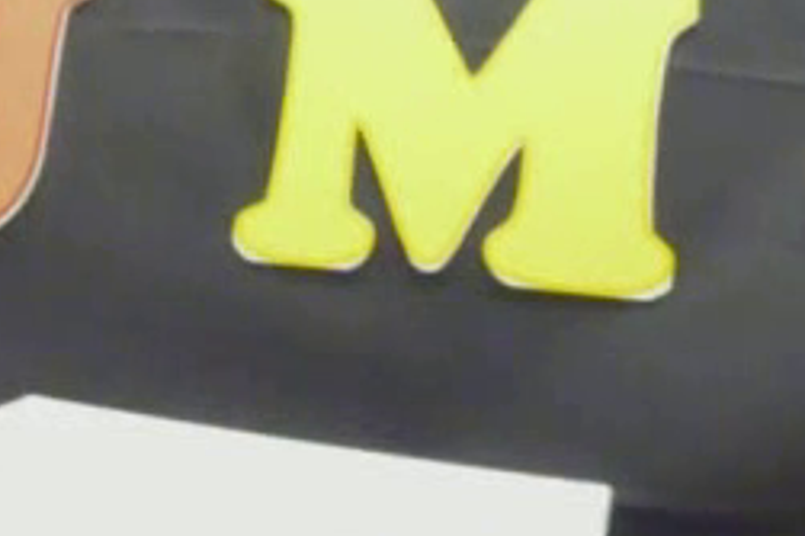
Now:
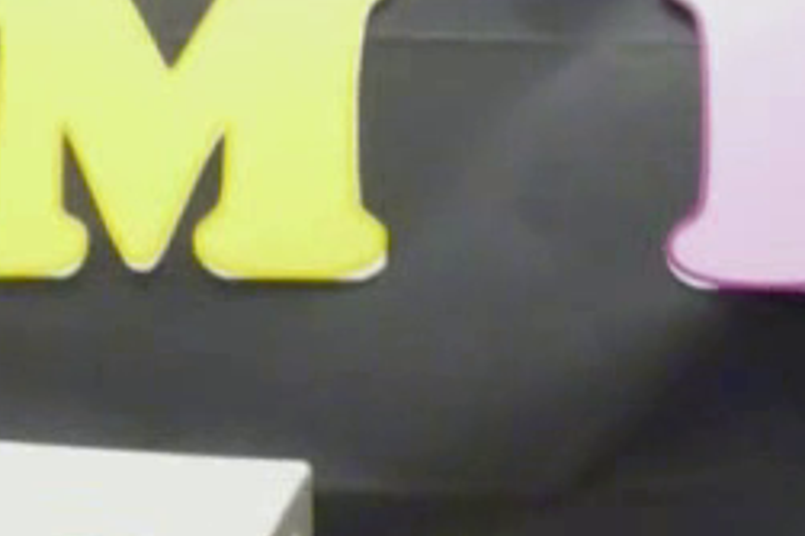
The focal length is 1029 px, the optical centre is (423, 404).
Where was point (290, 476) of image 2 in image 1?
[599, 499]
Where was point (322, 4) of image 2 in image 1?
[628, 29]
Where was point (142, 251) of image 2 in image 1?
[430, 253]
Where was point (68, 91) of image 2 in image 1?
[364, 86]
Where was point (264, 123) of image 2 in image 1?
[563, 139]
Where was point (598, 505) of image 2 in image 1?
out of view
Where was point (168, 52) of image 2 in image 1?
[470, 59]
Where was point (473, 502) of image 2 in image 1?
out of view
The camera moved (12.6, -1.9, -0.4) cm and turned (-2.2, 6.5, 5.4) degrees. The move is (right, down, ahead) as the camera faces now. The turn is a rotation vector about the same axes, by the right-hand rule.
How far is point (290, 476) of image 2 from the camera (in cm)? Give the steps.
Same point in image 1: (599, 499)
Lens distortion: too large to triangulate
Depth by eye ≈ 66.2 cm
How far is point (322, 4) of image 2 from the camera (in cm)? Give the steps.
Same point in image 1: (628, 29)
Lens distortion: too large to triangulate
Depth by eye ≈ 77.8 cm
